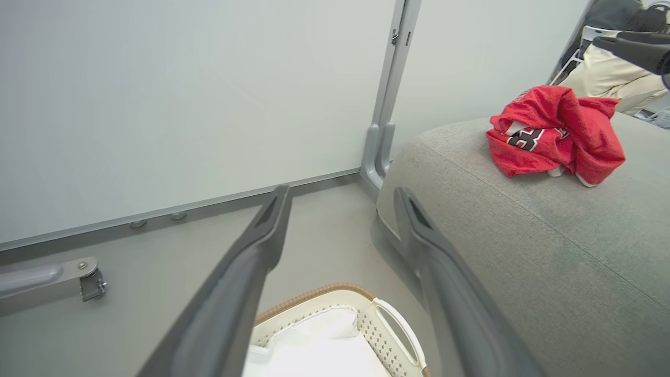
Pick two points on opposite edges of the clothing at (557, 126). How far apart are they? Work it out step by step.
True size ≈ 13.1 cm
Opposite edges: (552, 169), (563, 86)
Apparent size = √((563 − 552)² + (169 − 86)²) = 84 px
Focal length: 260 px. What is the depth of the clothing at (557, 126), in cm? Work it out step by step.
Distance = focal length × true size ÷ apparent size = 260 × 13.1 ÷ 84 = 40.5 cm
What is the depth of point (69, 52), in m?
0.394
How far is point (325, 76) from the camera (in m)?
0.651
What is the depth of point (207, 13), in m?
0.461
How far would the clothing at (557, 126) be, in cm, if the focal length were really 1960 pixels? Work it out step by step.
Distance = focal length × true size ÷ apparent size = 1960 × 13.1 ÷ 84 = 305.7 cm
